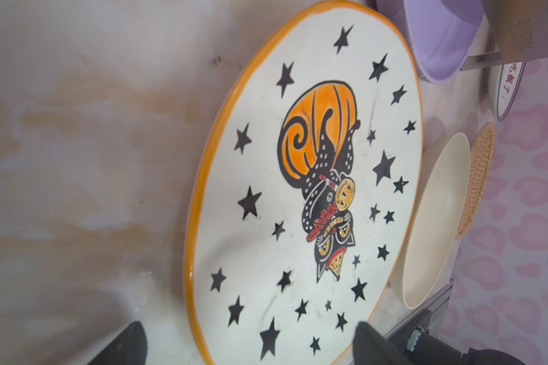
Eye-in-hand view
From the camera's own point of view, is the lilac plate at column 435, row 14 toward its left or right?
Right.
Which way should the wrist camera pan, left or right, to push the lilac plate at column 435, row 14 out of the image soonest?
Left.
